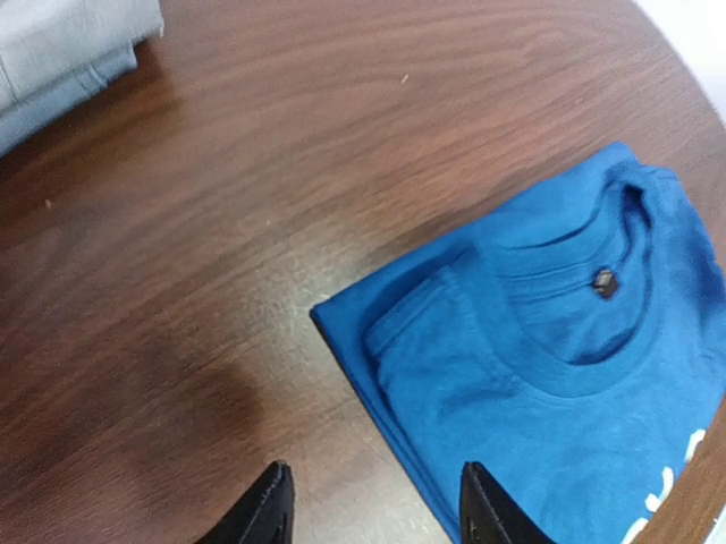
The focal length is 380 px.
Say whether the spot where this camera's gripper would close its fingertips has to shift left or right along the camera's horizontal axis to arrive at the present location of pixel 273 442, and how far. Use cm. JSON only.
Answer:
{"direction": "left", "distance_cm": 4.3}

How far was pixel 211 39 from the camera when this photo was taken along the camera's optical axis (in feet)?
0.591

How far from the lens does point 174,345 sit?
5.78 inches

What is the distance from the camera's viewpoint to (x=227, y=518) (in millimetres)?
63

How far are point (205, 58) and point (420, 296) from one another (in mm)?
177

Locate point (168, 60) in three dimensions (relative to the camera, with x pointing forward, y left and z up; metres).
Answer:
(0.171, 0.117, 0.127)

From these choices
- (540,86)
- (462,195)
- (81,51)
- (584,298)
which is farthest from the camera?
(540,86)

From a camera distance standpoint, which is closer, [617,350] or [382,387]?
[382,387]

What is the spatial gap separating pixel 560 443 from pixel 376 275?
0.124 meters

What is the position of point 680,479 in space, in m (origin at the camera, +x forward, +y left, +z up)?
(0.203, -0.240, -0.153)

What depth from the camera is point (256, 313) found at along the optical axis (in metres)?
0.159

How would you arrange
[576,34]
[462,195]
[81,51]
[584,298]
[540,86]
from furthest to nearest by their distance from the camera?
[576,34] > [540,86] > [462,195] > [584,298] > [81,51]

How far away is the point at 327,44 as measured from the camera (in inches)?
7.77

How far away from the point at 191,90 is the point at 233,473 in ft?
0.626

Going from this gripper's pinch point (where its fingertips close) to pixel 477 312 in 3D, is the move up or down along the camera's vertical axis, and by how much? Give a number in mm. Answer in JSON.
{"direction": "up", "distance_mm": 41}

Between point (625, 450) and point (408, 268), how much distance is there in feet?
0.515

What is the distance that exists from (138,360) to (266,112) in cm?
13.5

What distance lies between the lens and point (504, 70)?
0.229 meters

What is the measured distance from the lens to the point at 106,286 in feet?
0.470

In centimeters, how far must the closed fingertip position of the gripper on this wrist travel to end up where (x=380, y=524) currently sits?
8.2

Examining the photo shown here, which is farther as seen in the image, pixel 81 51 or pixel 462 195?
pixel 462 195

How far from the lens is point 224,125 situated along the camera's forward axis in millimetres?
172

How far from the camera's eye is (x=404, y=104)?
0.657 ft

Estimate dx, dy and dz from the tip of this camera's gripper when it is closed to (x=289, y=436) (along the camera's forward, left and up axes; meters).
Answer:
(0.058, 0.036, -0.012)

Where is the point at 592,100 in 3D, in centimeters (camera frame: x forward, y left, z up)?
(25.1, -18.0, 15.0)

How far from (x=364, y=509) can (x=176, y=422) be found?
9.1 cm
